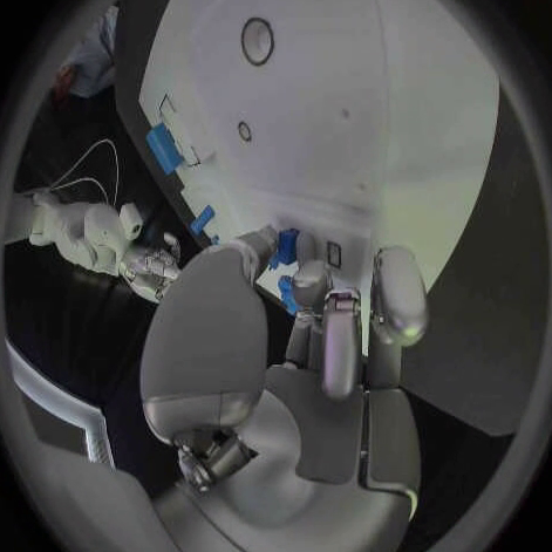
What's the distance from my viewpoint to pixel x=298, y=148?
8.2 cm
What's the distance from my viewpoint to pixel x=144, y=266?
22.1 cm
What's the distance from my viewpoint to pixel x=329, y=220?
10.6 cm
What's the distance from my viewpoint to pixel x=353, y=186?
7.6 cm
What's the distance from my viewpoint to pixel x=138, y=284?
24.0 cm
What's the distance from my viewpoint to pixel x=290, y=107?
6.6 cm
